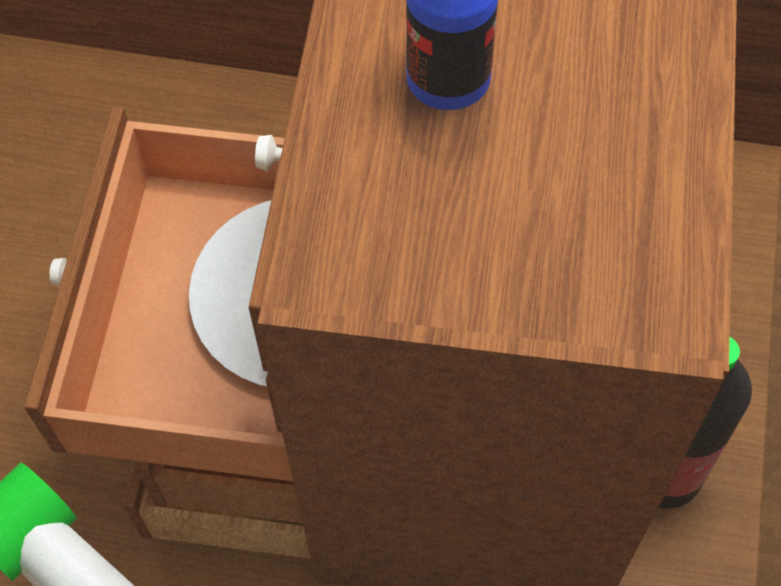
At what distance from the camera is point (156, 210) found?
1.324m

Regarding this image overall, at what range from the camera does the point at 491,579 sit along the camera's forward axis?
130.3 centimetres

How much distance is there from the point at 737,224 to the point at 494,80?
0.746 meters

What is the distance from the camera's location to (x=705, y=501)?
1.441 m

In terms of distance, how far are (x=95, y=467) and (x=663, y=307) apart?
2.667 ft

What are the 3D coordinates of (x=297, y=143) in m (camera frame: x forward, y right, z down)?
(0.927, -0.065, -0.106)

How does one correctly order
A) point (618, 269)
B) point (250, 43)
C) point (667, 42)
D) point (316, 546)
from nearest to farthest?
point (618, 269), point (667, 42), point (316, 546), point (250, 43)

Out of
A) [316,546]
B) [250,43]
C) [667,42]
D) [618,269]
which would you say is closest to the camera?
[618,269]

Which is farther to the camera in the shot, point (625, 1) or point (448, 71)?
point (625, 1)

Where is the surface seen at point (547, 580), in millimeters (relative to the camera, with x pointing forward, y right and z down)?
(1279, 154, 280)

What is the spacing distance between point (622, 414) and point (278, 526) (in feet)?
1.728

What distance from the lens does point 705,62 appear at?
956 mm

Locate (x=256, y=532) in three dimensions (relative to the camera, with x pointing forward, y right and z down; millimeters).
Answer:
(1345, -137, 245)

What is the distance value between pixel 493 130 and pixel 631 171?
0.101 meters

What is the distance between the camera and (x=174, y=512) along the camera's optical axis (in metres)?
1.339

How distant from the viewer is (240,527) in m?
1.339

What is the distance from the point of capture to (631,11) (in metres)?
0.979

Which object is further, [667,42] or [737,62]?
[737,62]

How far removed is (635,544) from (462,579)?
0.761 ft

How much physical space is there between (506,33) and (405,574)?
0.600 metres

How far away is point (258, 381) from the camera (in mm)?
1215

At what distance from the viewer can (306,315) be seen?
862 millimetres

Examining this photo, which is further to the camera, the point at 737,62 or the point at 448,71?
the point at 737,62
